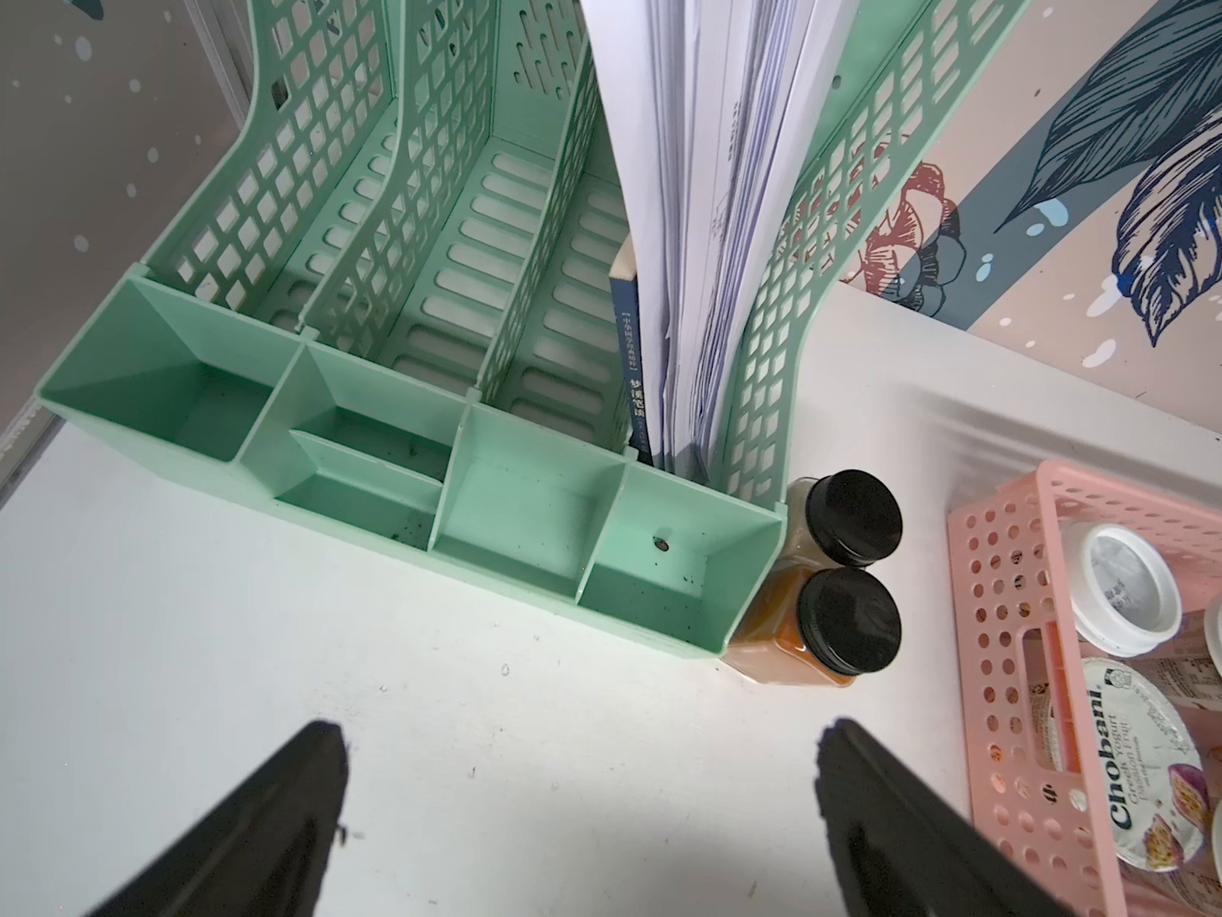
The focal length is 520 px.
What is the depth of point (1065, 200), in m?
0.370
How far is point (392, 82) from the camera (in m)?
0.401
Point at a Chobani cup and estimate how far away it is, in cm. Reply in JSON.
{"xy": [1144, 746], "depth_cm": 28.3}
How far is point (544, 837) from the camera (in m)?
0.263
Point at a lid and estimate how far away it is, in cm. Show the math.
Location: (848, 619)
Opposite edges: (799, 630), (897, 611)
Size in the image = √((897 − 799)² + (630 − 611)²) = 100 px
True size ≈ 4.5 cm
Distance from the camera = focal length × true size ÷ size in the image = 520 × 4.5 ÷ 100 = 23.4 cm
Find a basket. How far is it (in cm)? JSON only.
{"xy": [319, 364], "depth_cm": 25.1}
